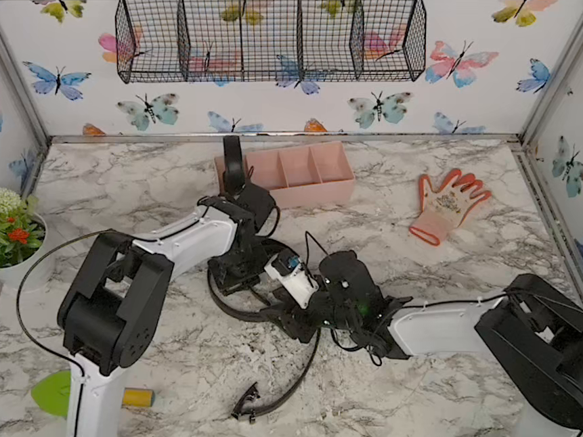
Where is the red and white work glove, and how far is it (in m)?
(442, 208), 1.091 m
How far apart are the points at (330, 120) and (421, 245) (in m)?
0.39
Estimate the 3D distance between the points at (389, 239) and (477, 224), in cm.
19.3
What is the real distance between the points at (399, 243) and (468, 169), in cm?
27.9
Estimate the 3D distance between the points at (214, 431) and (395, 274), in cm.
44.5
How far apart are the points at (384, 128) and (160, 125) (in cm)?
55.3
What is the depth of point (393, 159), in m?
1.20
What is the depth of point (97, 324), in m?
0.54
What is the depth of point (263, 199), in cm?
83.6
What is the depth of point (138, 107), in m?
1.22
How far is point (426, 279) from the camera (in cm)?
99.2
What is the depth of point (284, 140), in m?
1.25
